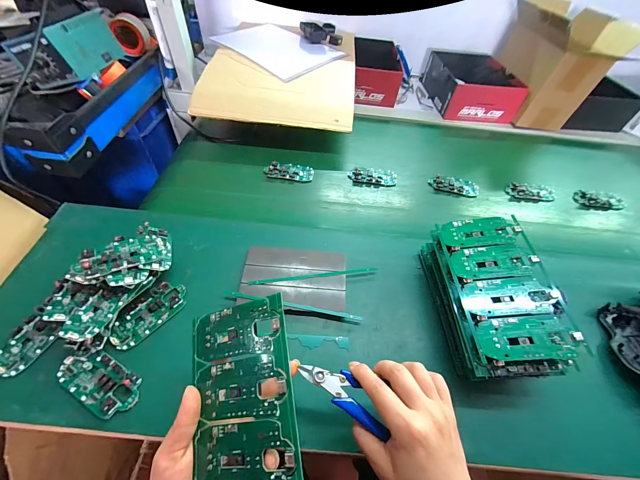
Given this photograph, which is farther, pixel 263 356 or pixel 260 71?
pixel 260 71

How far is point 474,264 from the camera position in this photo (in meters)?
0.361

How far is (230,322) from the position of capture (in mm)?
267

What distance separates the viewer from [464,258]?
36.9 centimetres

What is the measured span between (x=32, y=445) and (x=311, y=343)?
43.9 centimetres

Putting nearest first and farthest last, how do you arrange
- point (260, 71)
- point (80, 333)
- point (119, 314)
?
point (80, 333)
point (119, 314)
point (260, 71)

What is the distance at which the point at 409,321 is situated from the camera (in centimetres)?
38.7

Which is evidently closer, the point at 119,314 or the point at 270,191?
the point at 119,314

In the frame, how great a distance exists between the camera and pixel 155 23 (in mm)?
616

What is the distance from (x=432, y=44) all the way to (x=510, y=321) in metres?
0.851

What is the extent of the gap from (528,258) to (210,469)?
41.2 cm

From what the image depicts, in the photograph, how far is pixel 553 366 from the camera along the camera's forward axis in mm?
303

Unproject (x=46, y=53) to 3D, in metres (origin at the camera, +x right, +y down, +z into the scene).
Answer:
(-0.492, -0.337, 0.504)

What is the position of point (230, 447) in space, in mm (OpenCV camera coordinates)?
(-73, 171, 230)

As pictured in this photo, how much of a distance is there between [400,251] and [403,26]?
768 mm

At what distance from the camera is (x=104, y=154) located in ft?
2.602

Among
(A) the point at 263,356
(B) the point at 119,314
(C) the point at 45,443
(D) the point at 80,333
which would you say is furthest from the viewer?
(C) the point at 45,443

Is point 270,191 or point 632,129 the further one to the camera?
point 632,129

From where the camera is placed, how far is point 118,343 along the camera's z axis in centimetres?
34.2

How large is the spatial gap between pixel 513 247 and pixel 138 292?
49.3cm

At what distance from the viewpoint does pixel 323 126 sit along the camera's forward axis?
57.4 cm

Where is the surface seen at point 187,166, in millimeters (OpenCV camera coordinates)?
(-272, -151, 575)

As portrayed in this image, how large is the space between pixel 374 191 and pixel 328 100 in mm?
226
